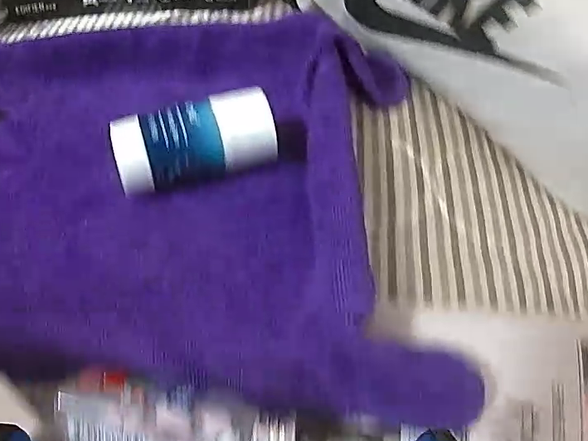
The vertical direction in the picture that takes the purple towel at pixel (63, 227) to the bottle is up.
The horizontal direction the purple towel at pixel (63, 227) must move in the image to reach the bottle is right.
